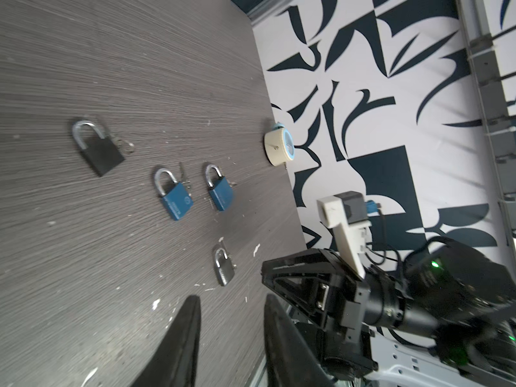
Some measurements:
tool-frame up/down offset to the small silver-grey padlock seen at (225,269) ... down: 0.173 m
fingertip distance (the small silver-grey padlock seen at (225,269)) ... 0.253 m
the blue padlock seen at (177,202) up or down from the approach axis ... down
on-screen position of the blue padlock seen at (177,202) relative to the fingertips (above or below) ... above
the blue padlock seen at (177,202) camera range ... 0.279 m
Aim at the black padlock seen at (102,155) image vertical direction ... up
